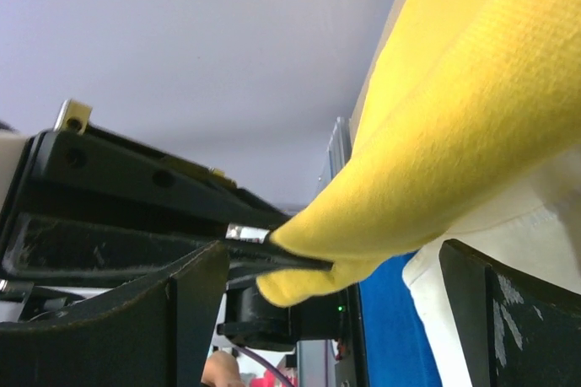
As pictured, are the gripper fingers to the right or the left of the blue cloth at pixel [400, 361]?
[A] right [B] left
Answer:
[B]
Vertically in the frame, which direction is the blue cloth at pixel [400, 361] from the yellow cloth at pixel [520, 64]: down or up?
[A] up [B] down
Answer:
[B]
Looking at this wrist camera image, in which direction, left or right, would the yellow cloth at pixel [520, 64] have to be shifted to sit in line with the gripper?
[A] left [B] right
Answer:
[A]
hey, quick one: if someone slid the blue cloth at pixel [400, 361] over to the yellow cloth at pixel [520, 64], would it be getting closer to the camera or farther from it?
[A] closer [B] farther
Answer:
[A]
